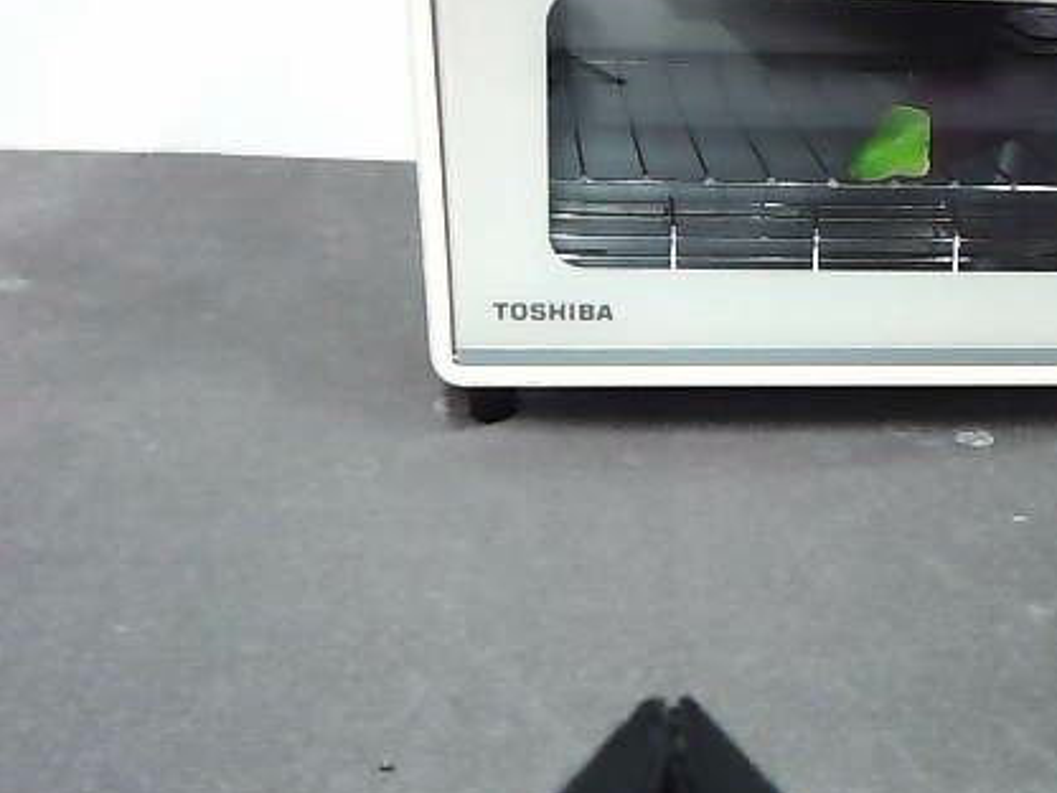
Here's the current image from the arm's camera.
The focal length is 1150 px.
The vector from the green pepper @ <895, 141> to the table @ <143, 555> has a length of 27.7 centimeters.
In reality, the green pepper @ <895, 141> is 2.2 centimeters wide.
